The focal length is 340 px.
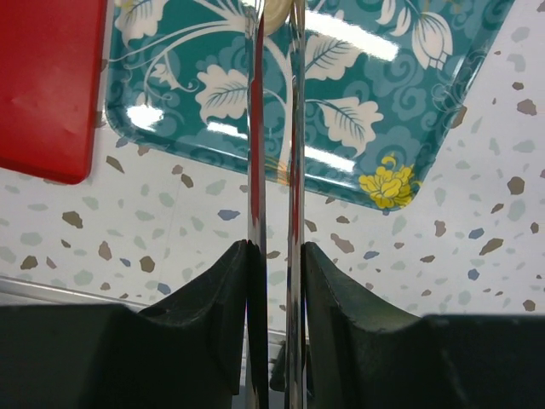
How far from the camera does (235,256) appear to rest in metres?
0.122

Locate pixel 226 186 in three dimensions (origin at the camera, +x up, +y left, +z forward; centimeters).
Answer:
(2.1, 4.7, 29.9)

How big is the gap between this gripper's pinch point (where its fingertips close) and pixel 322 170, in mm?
159

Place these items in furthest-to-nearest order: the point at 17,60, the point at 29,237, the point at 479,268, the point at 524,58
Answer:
the point at 479,268, the point at 29,237, the point at 524,58, the point at 17,60

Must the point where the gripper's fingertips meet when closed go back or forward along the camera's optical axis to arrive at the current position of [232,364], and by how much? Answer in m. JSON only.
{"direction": "back", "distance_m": 0.062}

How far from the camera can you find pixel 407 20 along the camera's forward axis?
0.249 meters

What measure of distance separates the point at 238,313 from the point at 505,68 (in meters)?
0.302

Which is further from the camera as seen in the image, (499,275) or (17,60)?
(499,275)

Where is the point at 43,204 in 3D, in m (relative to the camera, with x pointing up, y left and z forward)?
(0.004, 0.210, 0.295)

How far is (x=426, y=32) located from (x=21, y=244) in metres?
0.395

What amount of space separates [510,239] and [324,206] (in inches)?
7.96

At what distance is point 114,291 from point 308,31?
300mm

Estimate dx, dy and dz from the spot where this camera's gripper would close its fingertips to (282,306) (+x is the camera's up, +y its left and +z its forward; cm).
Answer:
(-8.6, -0.5, 20.9)

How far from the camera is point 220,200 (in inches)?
11.99

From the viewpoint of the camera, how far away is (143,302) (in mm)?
345

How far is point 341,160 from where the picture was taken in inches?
11.50

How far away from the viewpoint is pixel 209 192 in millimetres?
300

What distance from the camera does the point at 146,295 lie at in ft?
1.122

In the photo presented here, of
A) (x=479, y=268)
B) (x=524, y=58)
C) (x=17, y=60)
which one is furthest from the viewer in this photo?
(x=479, y=268)

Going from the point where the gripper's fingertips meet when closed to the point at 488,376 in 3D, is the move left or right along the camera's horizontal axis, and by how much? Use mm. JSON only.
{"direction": "right", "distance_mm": 21}

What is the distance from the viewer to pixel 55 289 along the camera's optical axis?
331 millimetres

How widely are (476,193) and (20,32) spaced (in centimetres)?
40.0

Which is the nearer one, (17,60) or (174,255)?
(17,60)

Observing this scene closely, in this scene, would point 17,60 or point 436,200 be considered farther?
point 436,200

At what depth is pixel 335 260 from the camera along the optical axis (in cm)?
34.0

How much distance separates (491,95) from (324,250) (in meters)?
0.201

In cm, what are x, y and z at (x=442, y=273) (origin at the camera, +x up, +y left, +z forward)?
(-6.9, -17.5, 35.6)
